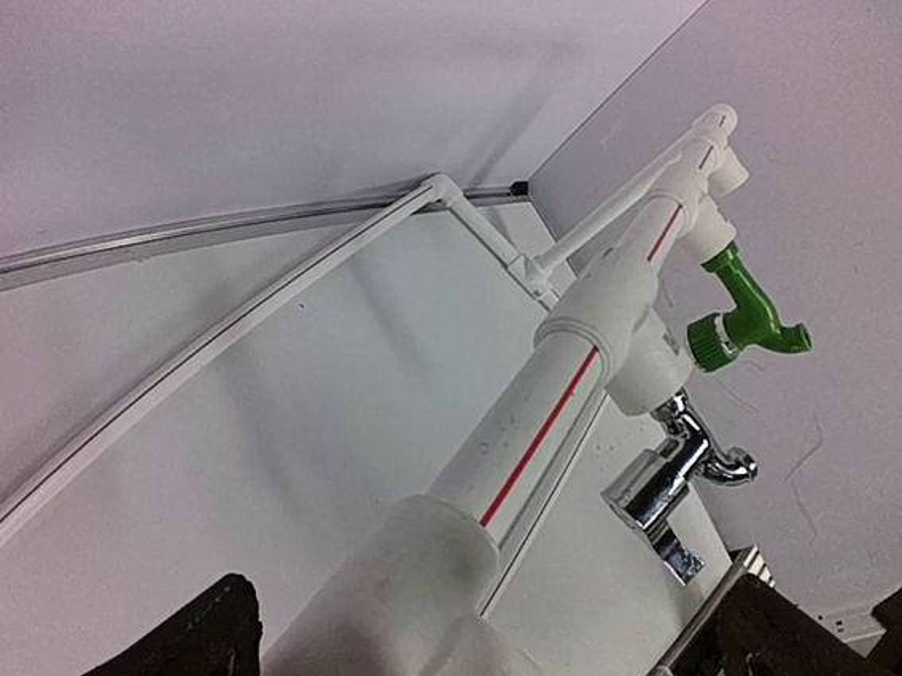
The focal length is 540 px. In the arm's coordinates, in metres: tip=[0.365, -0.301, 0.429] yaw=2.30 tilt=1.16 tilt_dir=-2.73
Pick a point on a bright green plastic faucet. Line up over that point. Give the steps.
Bright green plastic faucet: pixel (740, 312)
Spot straight below the gripper: (433, 617)
Offset right in the picture ≈ 0.220 m
Offset up in the picture ≈ 0.191 m
Picture right, in the arm's axes = (cos(yaw), sin(yaw)) = (cos(2.30), sin(2.30)) = (-0.666, 0.746)
Picture up, in the arm's axes = (-sin(yaw), cos(yaw)) = (-0.746, -0.666)
Move = offset right · picture right + offset up · picture up = 0.220 · (-0.666, 0.746) + 0.191 · (-0.746, -0.666) = (-0.289, 0.037) m
New position = tip + move = (0.365, -0.301) + (-0.289, 0.037) = (0.076, -0.264) m
Distance to move = √((-0.289)² + 0.037²) = 0.291 m
Lined up before the move (within 0.02 m)? 0.291 ≥ 0.02, so no
